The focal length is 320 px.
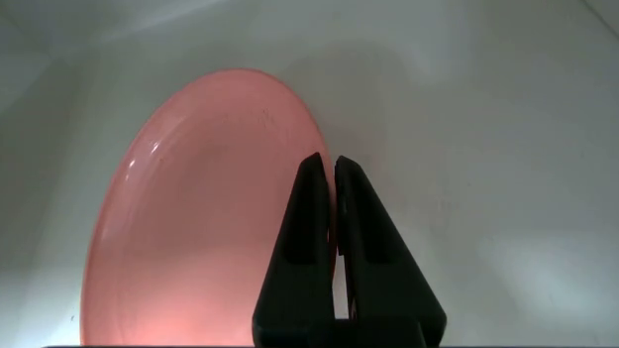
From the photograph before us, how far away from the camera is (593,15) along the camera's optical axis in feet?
0.525

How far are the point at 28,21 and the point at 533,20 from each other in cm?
59.6

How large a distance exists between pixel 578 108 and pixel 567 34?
0.050 m

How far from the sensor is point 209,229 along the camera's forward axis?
6.56 inches

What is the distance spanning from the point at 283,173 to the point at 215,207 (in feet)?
0.150

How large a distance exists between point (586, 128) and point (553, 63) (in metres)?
0.040

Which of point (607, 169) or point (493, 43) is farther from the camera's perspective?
point (493, 43)

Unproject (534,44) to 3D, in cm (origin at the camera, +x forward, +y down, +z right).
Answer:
(16.4, -6.7, 11.5)

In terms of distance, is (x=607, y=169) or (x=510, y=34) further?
(x=510, y=34)

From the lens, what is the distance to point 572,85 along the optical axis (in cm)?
14.2

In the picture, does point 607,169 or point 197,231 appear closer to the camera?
point 607,169

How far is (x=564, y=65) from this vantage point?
149 mm

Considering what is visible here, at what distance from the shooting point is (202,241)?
16.7cm

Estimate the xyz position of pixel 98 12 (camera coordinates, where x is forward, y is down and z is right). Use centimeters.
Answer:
(43.2, -22.0, -28.8)

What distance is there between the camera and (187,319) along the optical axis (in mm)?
158

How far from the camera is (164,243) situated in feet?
0.578

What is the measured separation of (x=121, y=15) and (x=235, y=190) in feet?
1.373

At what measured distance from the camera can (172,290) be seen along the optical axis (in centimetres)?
16.6

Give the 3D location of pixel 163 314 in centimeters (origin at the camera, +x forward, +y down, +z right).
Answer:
(16.3, 7.3, -7.5)

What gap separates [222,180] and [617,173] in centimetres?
16.8

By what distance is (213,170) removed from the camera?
172mm
